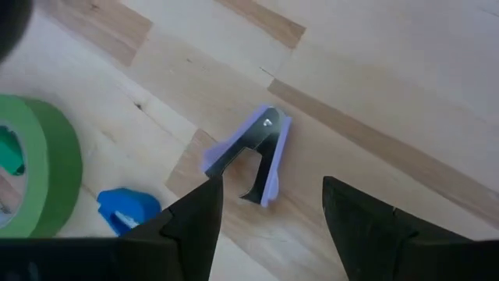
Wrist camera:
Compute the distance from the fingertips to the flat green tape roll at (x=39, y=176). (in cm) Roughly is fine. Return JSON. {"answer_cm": 17}
